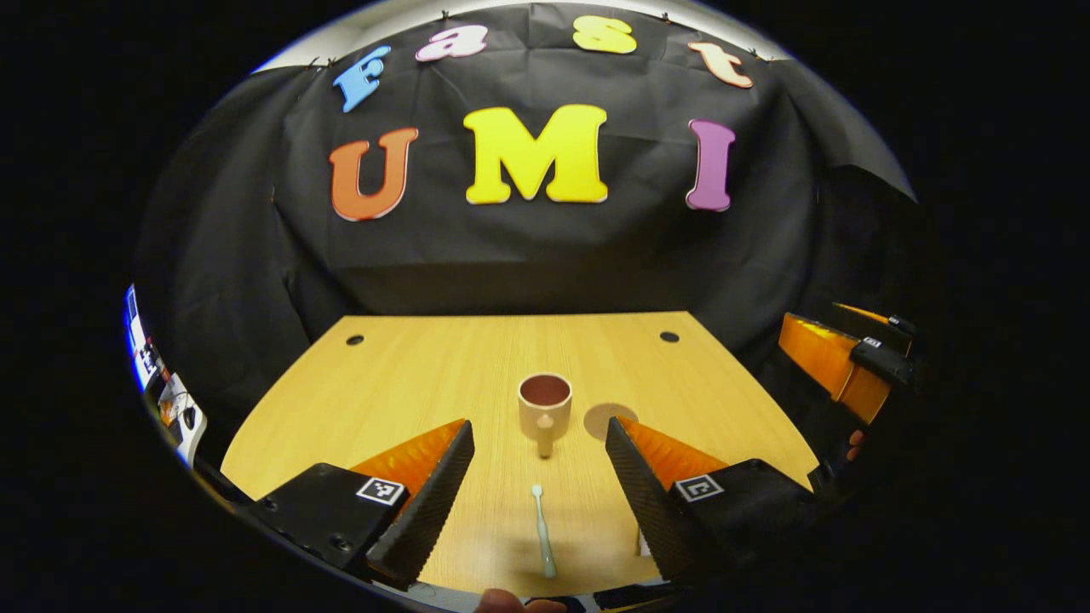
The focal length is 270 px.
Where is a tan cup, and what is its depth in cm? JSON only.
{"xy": [542, 388], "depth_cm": 35.1}
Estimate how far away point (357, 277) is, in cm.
62.5
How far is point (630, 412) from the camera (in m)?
0.38
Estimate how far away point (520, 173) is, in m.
0.53
